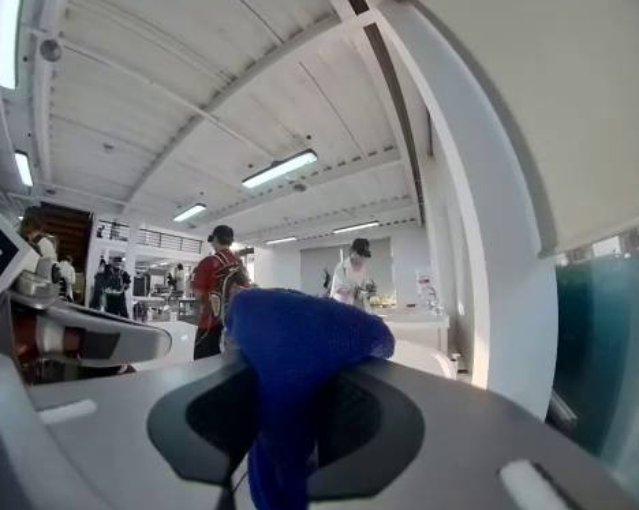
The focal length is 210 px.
Which is farther from the spot the photo was taken from, pixel (277, 116) or the blue cloth at (292, 357)? Answer in JSON.
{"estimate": "pixel (277, 116)"}
Measure the straight-line distance from the blue cloth at (292, 357) to pixel (231, 59). Use meters. No need to be exact. Answer in JSON.
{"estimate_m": 2.0}
How far is pixel (287, 109) from where the picture was taken? Use meters. No need to be exact. Answer in JSON.
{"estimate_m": 1.8}
How far is pixel (279, 111) from me, looking through this camera? Use meters. No need to be exact. Answer in JSON.
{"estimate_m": 1.8}
Please verify whether the lens is less than 1 m from pixel (460, 96). Answer in JSON.
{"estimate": true}
Is pixel (340, 333) set back farther from the camera than pixel (231, 59)? Answer in JSON.
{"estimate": false}
depth from camera for pixel (449, 266)
Use meters. No need to be exact. Answer in JSON.
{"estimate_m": 1.9}
